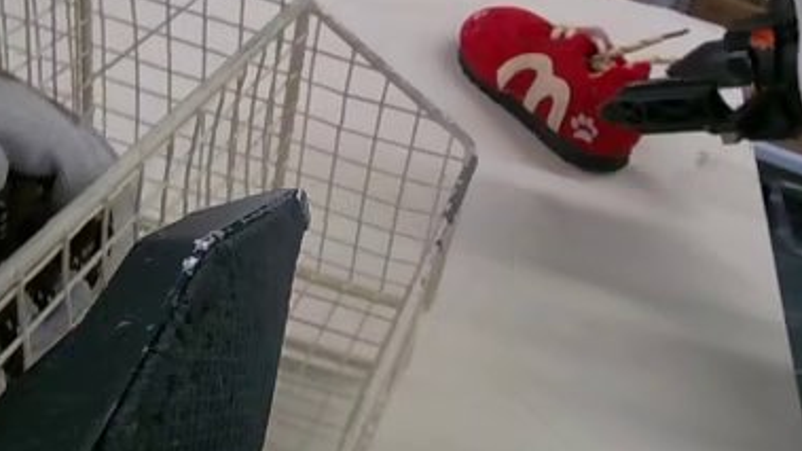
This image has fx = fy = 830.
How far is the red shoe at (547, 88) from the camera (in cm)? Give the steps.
True size: about 6.9 cm
Opposite edges: (525, 122), (588, 30)
Size in the image = sqrt((588 - 525)^2 + (122 - 30)^2) = 112 px
Distance from the camera = focal length * true size / size in the image = 830 * 6.9 / 112 = 51.1 cm
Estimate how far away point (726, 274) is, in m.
0.452
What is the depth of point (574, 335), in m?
0.382
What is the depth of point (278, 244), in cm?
9.2
